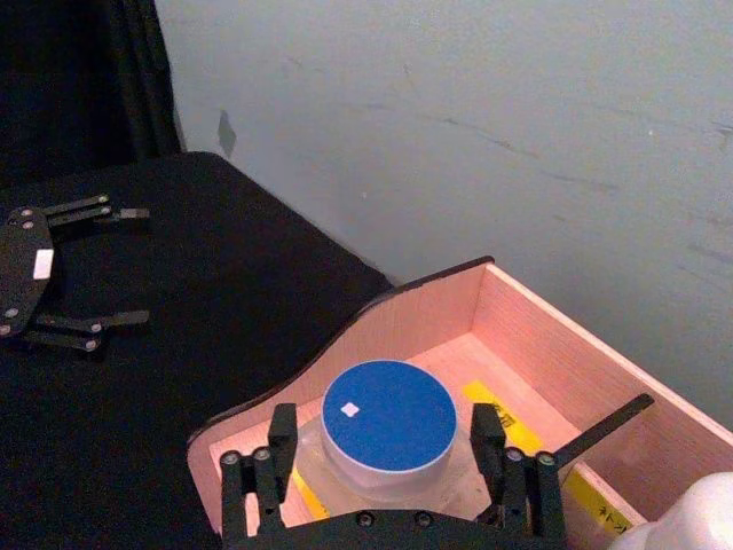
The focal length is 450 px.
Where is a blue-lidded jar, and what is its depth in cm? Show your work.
Location: (387, 430)
Endpoints: (389, 360), (389, 501)
Apparent span = 501 - 360 = 141 px
Physical span ~ 4.6 cm
Depth = focal length * physical span / apparent span = 450 * 4.6 / 141 = 14.7 cm
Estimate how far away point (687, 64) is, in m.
0.216
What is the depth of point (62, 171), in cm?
79.2
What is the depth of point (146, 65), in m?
0.770
